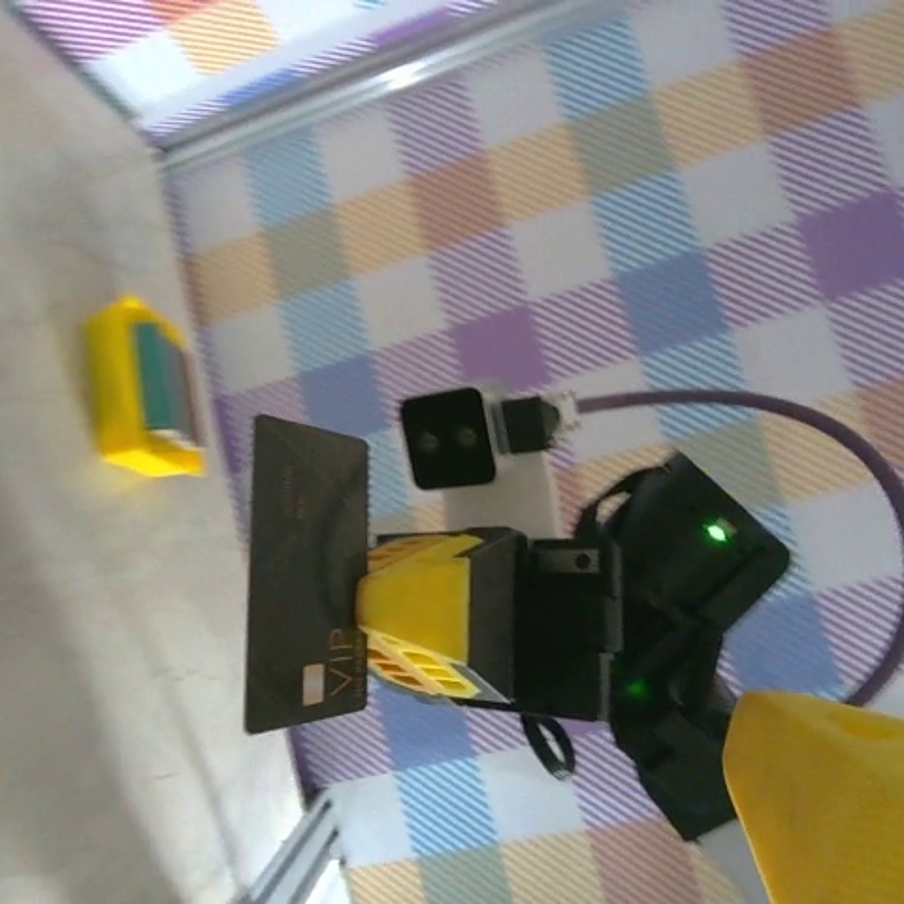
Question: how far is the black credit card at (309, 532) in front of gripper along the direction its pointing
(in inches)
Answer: 4.5 inches

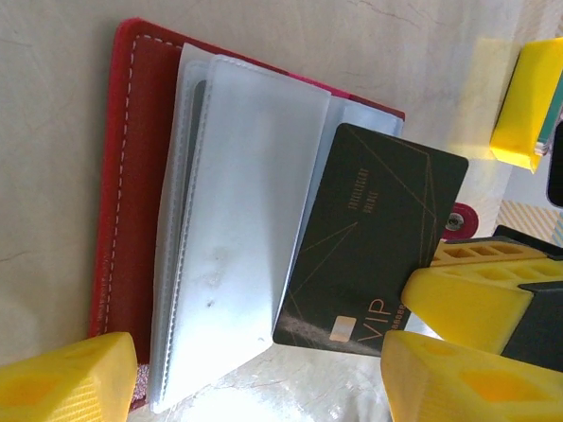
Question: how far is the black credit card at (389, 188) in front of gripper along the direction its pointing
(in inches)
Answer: 2.1 inches

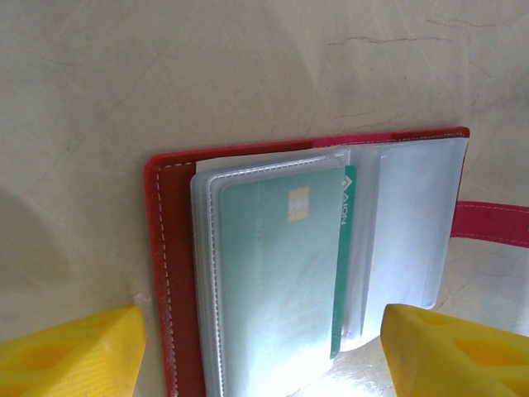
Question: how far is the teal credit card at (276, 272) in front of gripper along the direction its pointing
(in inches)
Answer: 0.7 inches

